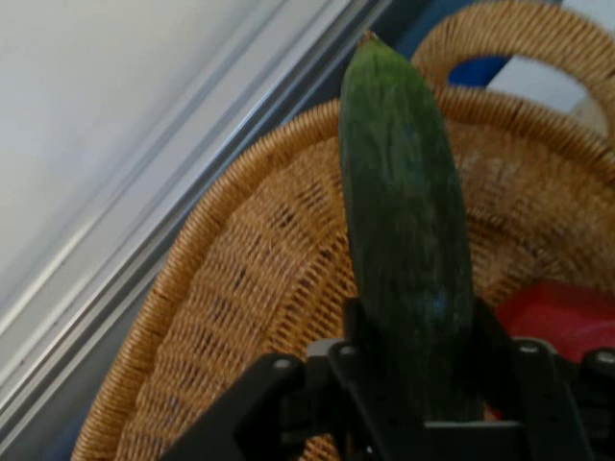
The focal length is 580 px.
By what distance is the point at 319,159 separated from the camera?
33.2 cm

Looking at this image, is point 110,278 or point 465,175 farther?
point 110,278

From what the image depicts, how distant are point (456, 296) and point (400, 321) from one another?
0.017 metres

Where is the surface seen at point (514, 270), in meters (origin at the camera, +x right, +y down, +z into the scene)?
(0.113, 0.022, 0.320)

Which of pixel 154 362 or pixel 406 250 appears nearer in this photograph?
pixel 406 250

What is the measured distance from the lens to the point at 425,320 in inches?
6.08

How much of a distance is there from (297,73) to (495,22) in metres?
0.179

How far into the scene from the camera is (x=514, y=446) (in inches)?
4.09

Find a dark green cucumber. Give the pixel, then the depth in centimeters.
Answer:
(404, 230), 15.2 centimeters

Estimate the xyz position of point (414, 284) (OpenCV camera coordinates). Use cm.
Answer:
(2.8, 1.5, 15.4)

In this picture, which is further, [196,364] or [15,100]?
[15,100]

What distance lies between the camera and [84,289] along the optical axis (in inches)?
17.14

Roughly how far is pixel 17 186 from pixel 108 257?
0.103 m

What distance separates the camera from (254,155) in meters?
0.319

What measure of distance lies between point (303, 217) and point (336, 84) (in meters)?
0.115

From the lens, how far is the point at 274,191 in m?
0.336

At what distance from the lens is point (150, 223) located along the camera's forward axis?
0.430 m

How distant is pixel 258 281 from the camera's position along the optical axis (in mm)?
352
